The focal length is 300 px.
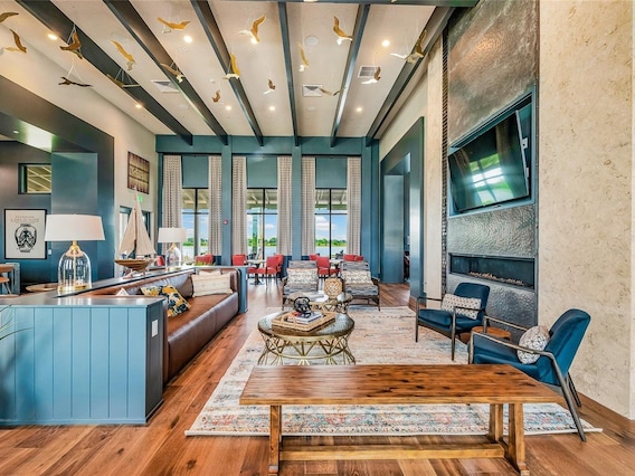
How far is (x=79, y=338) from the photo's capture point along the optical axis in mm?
2125

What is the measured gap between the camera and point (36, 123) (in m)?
4.77

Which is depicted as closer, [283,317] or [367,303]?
[283,317]

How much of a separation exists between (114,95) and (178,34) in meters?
3.00

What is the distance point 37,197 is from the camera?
6762 millimetres

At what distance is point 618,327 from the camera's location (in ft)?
7.52

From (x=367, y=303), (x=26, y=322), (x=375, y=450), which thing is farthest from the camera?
(x=367, y=303)

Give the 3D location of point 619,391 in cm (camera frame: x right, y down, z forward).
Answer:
(225, 115, 229)

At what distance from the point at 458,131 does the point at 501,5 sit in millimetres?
1428

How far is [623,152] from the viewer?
2257 millimetres

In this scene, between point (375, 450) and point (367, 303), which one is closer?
point (375, 450)

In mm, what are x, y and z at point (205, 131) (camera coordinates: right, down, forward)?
(-3399, -3218, 8937)

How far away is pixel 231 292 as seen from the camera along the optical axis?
5021 millimetres

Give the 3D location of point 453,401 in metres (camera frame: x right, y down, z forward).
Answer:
(0.72, 0.87, 1.61)

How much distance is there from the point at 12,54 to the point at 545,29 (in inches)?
272

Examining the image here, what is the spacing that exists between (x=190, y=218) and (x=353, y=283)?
646 cm

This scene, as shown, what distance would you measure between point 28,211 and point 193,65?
5.29 metres

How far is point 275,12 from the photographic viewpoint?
411 cm

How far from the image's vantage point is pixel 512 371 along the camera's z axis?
6.44 feet

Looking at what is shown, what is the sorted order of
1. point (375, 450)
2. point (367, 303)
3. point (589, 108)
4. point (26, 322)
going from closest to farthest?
point (375, 450), point (26, 322), point (589, 108), point (367, 303)

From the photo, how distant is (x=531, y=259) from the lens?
3.11 meters

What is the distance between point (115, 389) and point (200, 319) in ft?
4.41

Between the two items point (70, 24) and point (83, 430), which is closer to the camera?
point (83, 430)
